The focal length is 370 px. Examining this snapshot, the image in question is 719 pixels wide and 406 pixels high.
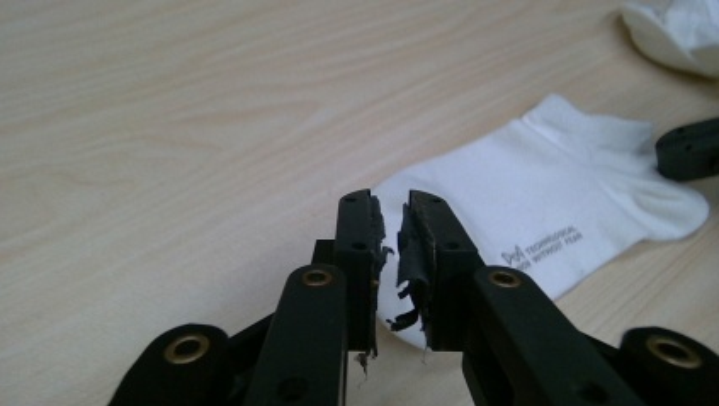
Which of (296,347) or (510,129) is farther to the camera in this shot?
(510,129)

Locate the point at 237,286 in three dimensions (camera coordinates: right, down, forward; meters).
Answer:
(-0.047, 0.032, 0.141)

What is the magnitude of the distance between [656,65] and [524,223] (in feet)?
0.589

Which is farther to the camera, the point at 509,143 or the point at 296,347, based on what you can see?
the point at 509,143

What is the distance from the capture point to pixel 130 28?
20.7 centimetres

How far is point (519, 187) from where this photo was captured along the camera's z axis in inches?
7.14

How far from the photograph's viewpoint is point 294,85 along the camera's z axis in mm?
199

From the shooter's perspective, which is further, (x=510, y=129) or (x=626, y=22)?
(x=626, y=22)

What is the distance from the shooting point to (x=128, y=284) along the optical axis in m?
0.137

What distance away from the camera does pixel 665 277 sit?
16.5 cm

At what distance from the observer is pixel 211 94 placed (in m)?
0.189

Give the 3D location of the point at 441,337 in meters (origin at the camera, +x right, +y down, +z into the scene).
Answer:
(0.016, 0.027, 0.073)

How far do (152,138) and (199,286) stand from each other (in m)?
0.078

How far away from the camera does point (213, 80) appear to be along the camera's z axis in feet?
0.636

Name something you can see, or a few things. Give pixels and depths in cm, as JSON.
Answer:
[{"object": "white ankle sock", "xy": [543, 196], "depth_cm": 18.0}]

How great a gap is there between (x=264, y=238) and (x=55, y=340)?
0.078m

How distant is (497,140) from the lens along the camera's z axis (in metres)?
0.196

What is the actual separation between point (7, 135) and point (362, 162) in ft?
0.524
